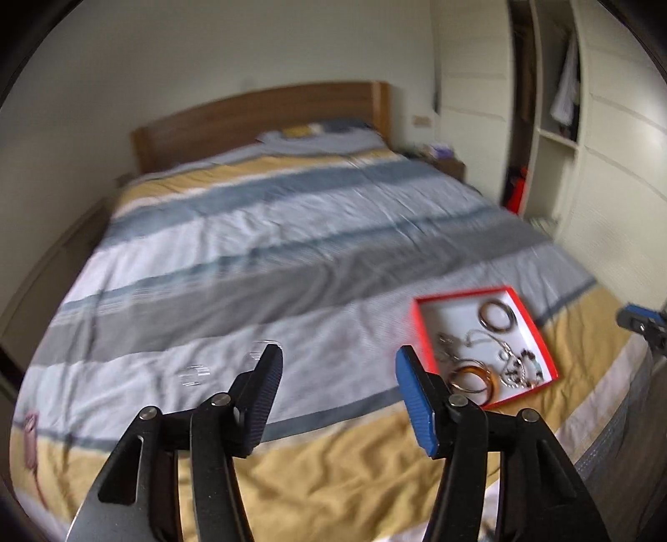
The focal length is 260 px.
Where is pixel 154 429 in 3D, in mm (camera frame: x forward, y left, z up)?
(54, 57, -45)

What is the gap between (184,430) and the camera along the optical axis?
0.063 meters

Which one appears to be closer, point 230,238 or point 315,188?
point 230,238

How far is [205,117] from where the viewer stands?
4.128 feet

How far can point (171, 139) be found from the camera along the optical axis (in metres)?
1.256

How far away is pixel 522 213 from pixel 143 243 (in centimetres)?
201.6

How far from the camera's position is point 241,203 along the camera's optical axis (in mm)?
893

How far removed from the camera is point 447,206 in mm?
777

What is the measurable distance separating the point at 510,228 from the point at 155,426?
0.866m

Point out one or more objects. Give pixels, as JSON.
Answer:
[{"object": "amber bangle", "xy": [478, 372]}]

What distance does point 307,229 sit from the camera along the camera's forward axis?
0.692m

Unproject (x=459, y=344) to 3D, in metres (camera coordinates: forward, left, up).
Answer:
(0.375, -0.196, -0.097)

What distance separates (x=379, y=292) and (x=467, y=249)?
27.6cm

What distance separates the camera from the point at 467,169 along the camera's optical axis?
5.291ft

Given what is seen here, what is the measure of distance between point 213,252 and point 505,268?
730 mm

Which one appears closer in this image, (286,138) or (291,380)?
(291,380)

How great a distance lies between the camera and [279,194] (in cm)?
92.1

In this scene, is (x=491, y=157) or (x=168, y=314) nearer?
(x=168, y=314)
